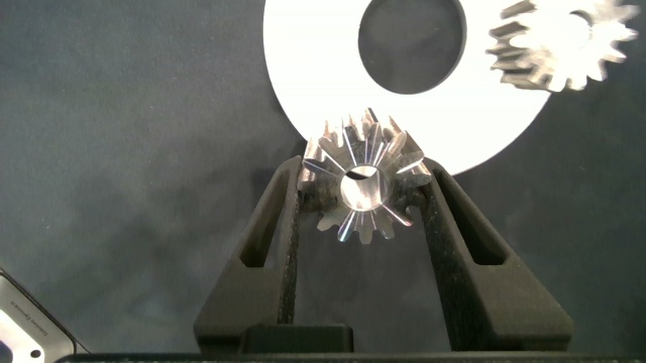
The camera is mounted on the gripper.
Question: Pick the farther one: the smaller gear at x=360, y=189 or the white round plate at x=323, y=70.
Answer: the white round plate

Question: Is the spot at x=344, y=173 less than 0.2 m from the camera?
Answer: yes

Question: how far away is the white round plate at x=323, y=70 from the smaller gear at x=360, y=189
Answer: 0.076 m

